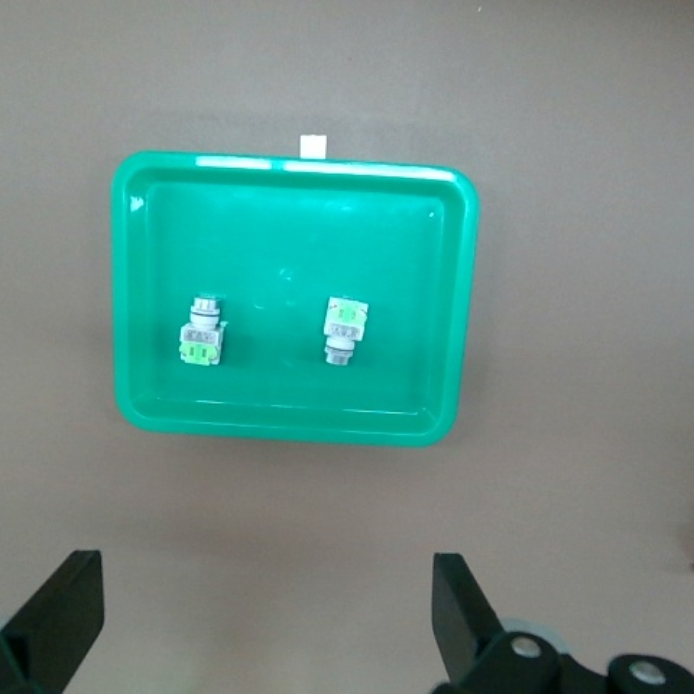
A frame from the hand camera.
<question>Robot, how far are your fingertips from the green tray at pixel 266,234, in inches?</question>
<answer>About 16.4 in.</answer>
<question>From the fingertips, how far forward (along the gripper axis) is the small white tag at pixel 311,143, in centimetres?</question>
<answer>37.7 cm.</answer>
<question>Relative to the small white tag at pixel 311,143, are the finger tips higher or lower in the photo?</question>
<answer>In the photo, the finger tips appear lower than the small white tag at pixel 311,143.</answer>
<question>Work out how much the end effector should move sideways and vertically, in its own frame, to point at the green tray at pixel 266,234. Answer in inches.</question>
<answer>To line the gripper up with the green tray at pixel 266,234 in its own frame, it should move 1.1 in left and 5.6 in up.</answer>
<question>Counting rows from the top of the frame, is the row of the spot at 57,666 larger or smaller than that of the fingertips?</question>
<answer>The row number is larger for the spot at 57,666.</answer>
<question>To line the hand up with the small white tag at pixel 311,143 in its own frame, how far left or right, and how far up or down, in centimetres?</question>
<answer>Move the gripper 1.5 cm right and 22.5 cm up.</answer>
